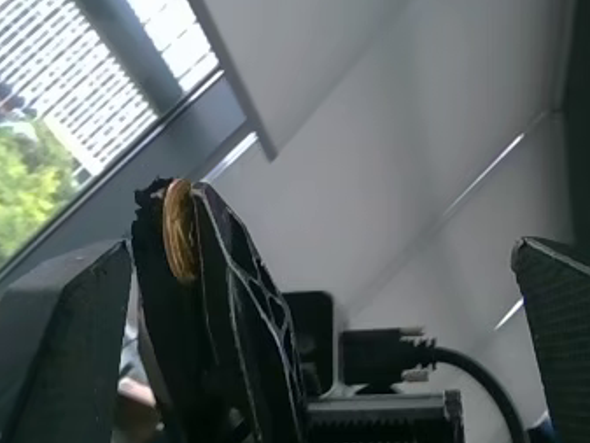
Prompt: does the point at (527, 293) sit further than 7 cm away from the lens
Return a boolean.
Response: true

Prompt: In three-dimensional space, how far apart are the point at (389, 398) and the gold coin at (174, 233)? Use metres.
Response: 0.096 m

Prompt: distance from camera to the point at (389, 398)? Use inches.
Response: 7.7 in

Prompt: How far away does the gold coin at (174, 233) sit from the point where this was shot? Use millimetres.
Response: 129 mm

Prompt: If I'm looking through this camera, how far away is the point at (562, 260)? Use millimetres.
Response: 90 mm

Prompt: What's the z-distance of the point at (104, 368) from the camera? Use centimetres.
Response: 8.8 cm

